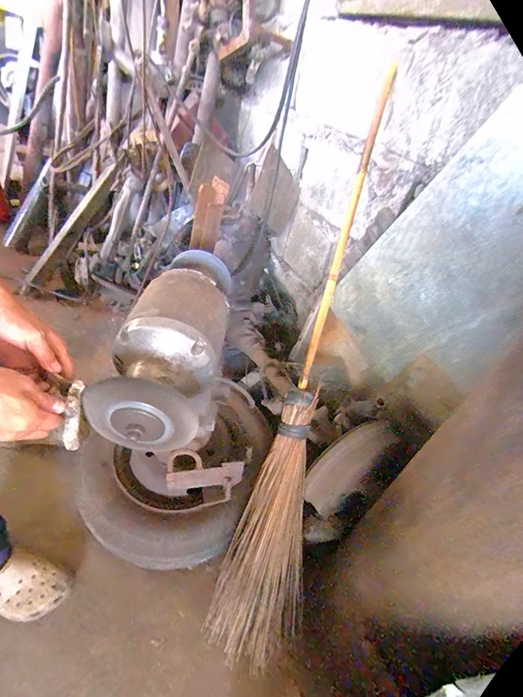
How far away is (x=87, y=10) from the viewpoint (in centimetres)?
119.0

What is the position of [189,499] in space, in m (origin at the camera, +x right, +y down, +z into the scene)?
(-0.177, 0.371, 0.784)

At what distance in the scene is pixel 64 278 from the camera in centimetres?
146.0

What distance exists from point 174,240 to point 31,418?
1145mm

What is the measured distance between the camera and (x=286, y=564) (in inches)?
24.77

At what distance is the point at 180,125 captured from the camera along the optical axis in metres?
1.301

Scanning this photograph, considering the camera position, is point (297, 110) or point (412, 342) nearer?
point (412, 342)

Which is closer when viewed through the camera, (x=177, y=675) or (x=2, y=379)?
(x=2, y=379)

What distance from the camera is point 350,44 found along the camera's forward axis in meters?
0.819

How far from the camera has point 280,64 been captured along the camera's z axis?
1108 mm

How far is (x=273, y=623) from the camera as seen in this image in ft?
1.966

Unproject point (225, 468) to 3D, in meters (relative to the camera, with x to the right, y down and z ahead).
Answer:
(-0.082, 0.271, 0.721)

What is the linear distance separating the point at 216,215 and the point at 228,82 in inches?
32.22

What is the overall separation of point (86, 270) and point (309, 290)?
91.4 centimetres

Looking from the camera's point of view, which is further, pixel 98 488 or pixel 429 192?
pixel 98 488

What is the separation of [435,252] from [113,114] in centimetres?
146.4

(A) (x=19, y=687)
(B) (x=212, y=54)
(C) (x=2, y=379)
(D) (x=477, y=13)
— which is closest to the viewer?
(C) (x=2, y=379)

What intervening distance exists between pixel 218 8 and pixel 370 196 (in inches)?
32.23

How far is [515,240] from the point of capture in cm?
48.0

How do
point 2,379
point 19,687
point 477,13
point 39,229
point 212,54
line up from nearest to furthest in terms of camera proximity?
point 2,379 → point 477,13 → point 19,687 → point 212,54 → point 39,229

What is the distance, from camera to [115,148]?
1339 millimetres

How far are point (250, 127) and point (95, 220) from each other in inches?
31.29

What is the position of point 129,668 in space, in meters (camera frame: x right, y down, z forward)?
(-0.274, 0.662, 0.658)
